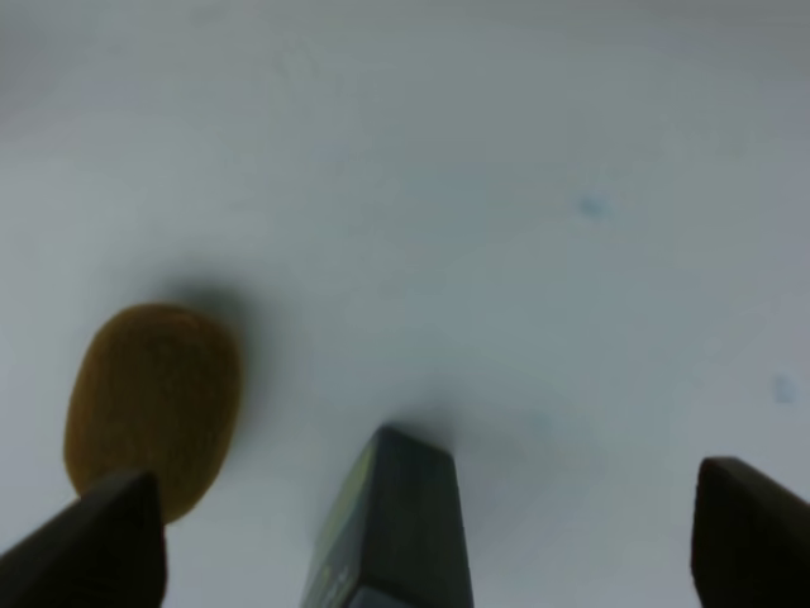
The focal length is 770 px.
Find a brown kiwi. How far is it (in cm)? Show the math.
Location: (152, 400)
Endpoints: (75, 382), (233, 434)
Apparent size = √((233 - 75)² + (434 - 382)²) = 166 px
True size ≈ 5.2 cm
Distance from the camera = focal length × true size / apparent size = 770 × 5.2 / 166 = 24.1 cm
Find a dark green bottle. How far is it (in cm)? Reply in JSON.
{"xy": [394, 519], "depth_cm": 22.5}
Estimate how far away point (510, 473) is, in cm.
31.0
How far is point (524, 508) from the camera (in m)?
0.313
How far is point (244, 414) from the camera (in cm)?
29.6
